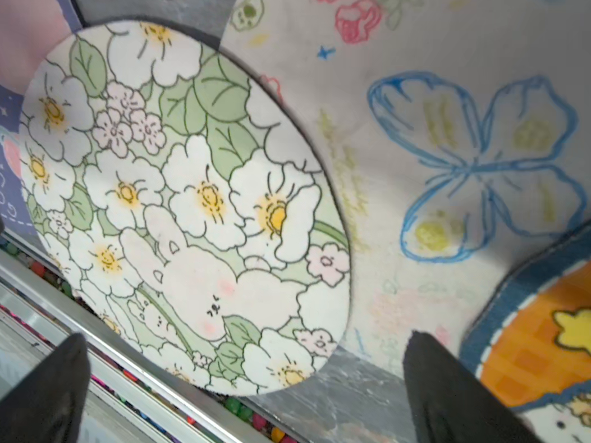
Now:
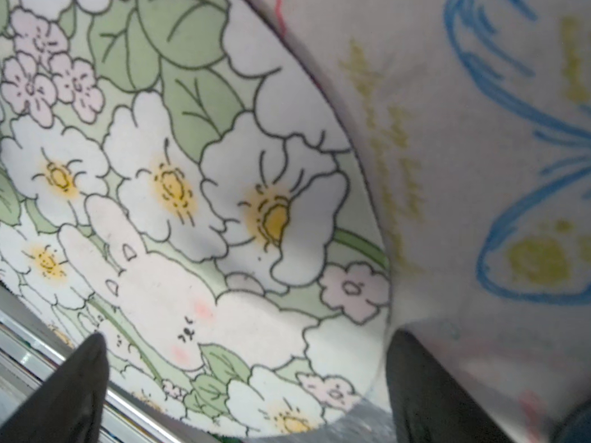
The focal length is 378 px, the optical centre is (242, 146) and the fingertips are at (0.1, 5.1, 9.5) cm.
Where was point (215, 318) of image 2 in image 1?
[235, 293]
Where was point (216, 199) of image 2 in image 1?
[239, 204]
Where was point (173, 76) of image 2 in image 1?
[214, 125]
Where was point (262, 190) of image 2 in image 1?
[269, 197]
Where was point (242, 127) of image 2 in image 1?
[256, 157]
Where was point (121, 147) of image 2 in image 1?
[175, 171]
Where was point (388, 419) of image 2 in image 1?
[359, 365]
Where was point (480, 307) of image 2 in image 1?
[405, 270]
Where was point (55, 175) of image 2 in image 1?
[124, 191]
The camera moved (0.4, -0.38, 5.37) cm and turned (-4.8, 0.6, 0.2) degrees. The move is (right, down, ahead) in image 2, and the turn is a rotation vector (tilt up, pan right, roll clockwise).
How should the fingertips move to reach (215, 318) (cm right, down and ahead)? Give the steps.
In image 1: (235, 293)
Lens distortion: small
Corrected for the turn = (235, 293) rotated by (4.8, -0.6, -0.2) degrees = (232, 258)
Shift in y = 258 - 318 = -60 px
Pixels from centre = 258 - 146 = 112 px
Depth = (focal length × move down - pixels from centre × move ahead) / shift = (378 × (-0.38) - 112 × 5.37) / (-60) = (-143.64 - 601.44) / (-60) = -745.08 / (-60) = 12.4 cm
Right of the camera ≈ -0.9 cm
Down from the camera ≈ 5.3 cm
From the fingertips = (right, down, depth) - fingertips = (-0.9, 5.3, 12.4) - (0.1, 5.1, 9.5) = (-1.0, 0.2, 2.9) cm
Would closing now pinch that exact spot? no
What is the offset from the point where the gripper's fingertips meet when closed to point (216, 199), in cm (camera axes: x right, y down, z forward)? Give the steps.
In image 1: (239, 204)
Lens distortion: small
Corrected for the turn = (239, 204) rotated by (4.8, -0.6, -0.2) degrees = (235, 172)
Shift in y = 172 - 199 = -27 px
Pixels from centre = 172 - 146 = 26 px
Depth = (focal length × move down - pixels from centre × move ahead) / shift = (378 × (-0.38) - 26 × 5.37) / (-27) = (-143.64 - 139.62) / (-27) = -283.26 / (-27) = 10.5 cm
Right of the camera = (x - centre x) × depth / focal length = (216 - 242) × 10.5 / 378 = -0.7 cm
Down from the camera = (y - centre y) × depth / focal length = (199 - 146) × 10.5 / 378 = 1.5 cm
From the fingertips = (right, down, depth) - fingertips = (-0.7, 1.5, 10.5) - (0.1, 5.1, 9.5) = (-0.8, -3.6, 1.0) cm
Would closing now pinch that exact spot? no
